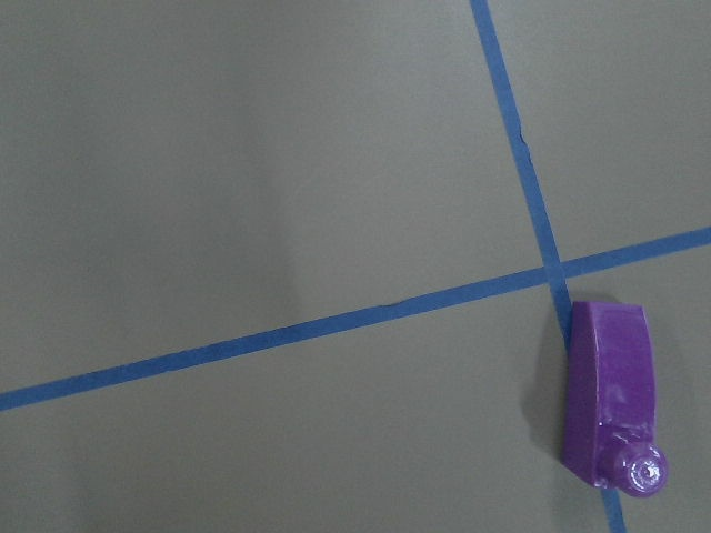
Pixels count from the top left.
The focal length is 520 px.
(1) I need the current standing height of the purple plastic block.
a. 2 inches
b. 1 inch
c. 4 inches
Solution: a
